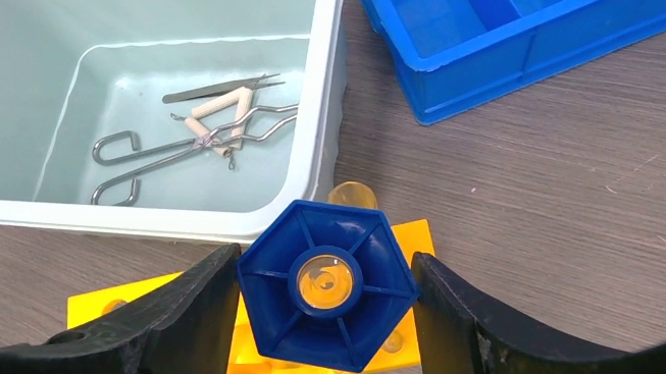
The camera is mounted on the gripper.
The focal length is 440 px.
Input: Tell me whether the jaws would still fall short of the blue divided tray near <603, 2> once pushed 10 centimetres along their axis. (yes/no)
Output: yes
Input: Tell me which way, left or right, the TCP should go for the blue divided tray.
Output: right
Input: distance left right from fingers to the blue hexagonal cap? (Unit: centimeters)
Output: right by 0.2 centimetres
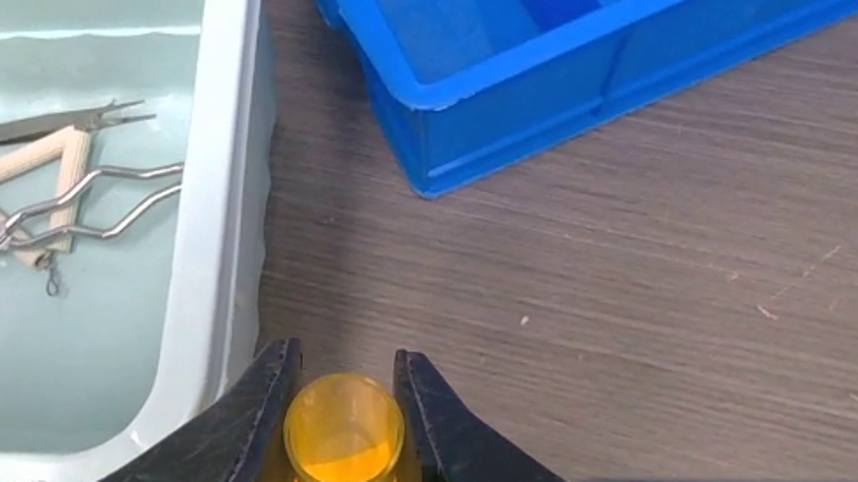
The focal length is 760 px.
Input: Tell me whether the jaws would still fall short of the tweezers near <88, 118> once pushed 49 centimetres along their axis. (yes/no)
Output: no
Input: Tell me which way, left or right, the TCP should go for the tweezers near <88, 118>.
Output: left
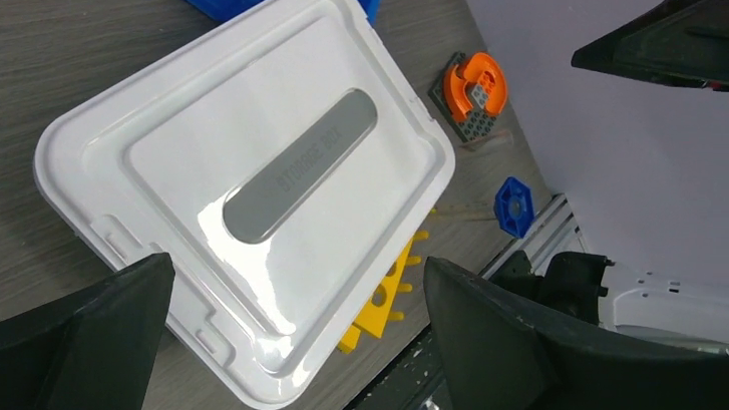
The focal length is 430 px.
Input: Tell me whether the jaws would still fall short of the blue hexagonal cap once pushed 33 centimetres along their axis. (yes/no)
Output: no
Input: Tell me which way, left or right, the TCP should go for the white lid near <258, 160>.
Output: left
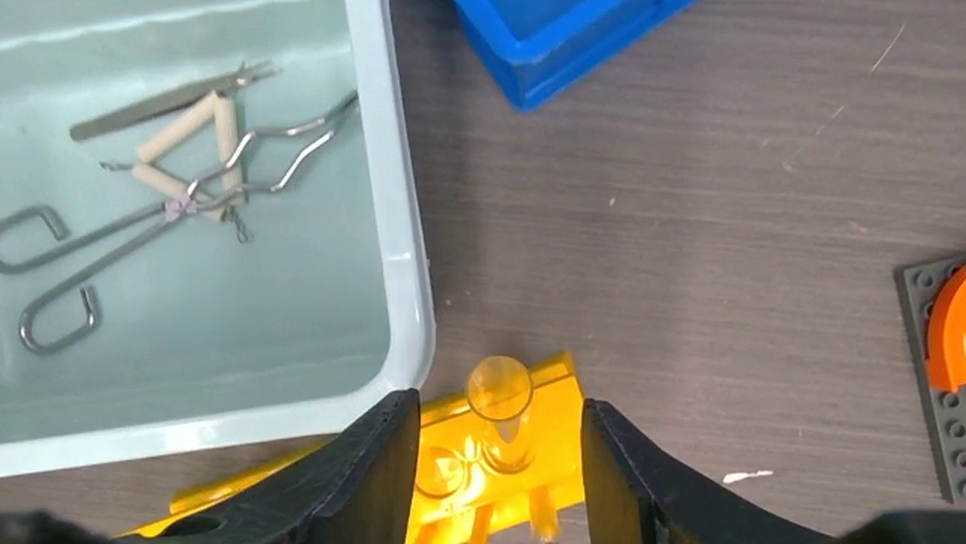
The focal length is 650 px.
Input: Tell me whether the jaws would still fall short of the teal tub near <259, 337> once pushed 20 centimetres along their axis. (yes/no)
Output: no
Input: Tell me which way, left or right, the TCP should go for the teal tub.
Output: left
